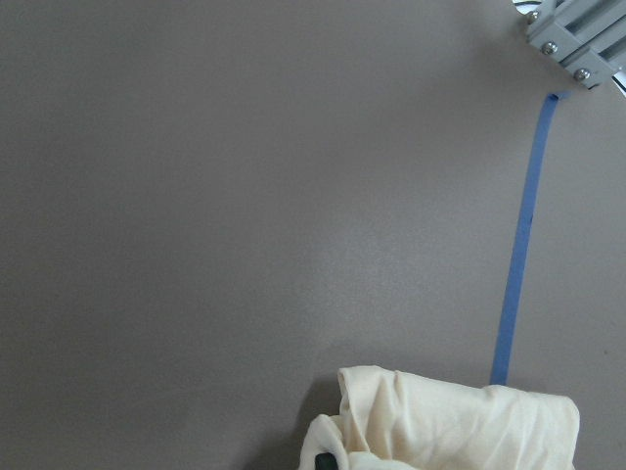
From the camera's viewpoint, the closer of the spot at (x=495, y=212) and the spot at (x=5, y=134) is the spot at (x=5, y=134).
The real-world distance between the spot at (x=608, y=418) and the spot at (x=5, y=134) is approximately 32.5 cm.
From the viewpoint of this photo, the spot at (x=309, y=351) is 19.5 cm away.
Depth-wise, of the spot at (x=599, y=424) and the spot at (x=58, y=430), the nearer is the spot at (x=58, y=430).
The spot at (x=608, y=418) appears at a camera distance of 25.3 cm.
Looking through the camera, the spot at (x=82, y=103) is about 18.7 cm away.
The spot at (x=495, y=212) and the spot at (x=82, y=103) are 21.9 cm apart.
